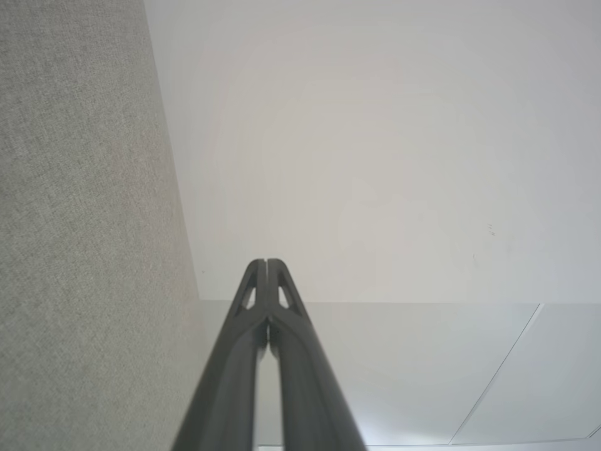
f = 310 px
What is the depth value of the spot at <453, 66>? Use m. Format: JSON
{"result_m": 0.422}

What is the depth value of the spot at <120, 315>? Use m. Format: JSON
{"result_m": 0.224}

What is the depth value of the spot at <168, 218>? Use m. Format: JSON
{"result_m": 0.328}

